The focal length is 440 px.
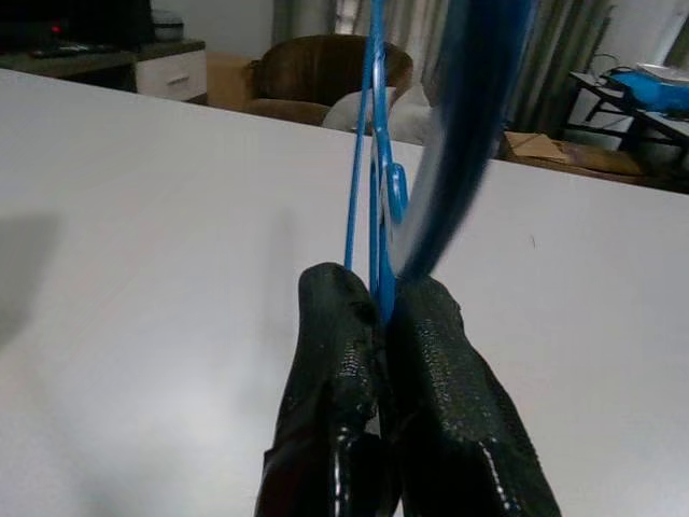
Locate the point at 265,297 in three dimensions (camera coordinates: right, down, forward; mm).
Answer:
(-54, 29, 309)

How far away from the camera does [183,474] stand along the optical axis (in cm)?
19.6

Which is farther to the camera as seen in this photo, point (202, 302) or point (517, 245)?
point (517, 245)

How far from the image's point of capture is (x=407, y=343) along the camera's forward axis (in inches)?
2.74

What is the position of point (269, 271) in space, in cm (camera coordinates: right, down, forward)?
(-5.6, 1.2, 33.7)

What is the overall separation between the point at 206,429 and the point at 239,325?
0.254 ft

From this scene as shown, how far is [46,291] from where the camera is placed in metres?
0.29

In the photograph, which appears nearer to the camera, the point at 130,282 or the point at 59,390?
the point at 59,390

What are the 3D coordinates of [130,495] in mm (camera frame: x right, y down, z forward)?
(-89, 101, 186)

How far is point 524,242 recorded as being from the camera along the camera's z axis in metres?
0.43

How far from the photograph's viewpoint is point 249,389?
0.785ft

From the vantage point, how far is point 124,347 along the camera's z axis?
0.26 m

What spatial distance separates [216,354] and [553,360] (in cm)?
21.6

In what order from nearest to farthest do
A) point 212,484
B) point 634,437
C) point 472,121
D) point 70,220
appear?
point 472,121 → point 212,484 → point 634,437 → point 70,220

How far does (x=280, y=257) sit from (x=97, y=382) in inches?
6.30

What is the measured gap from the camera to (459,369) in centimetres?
6.3

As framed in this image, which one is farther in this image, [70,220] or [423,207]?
[70,220]

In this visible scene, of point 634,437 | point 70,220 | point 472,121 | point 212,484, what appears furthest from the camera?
point 70,220

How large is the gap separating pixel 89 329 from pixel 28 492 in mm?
100

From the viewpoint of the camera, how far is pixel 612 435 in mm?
243

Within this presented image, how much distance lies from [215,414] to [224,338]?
55 mm

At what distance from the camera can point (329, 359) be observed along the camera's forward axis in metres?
0.06

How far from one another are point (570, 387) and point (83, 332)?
297 millimetres
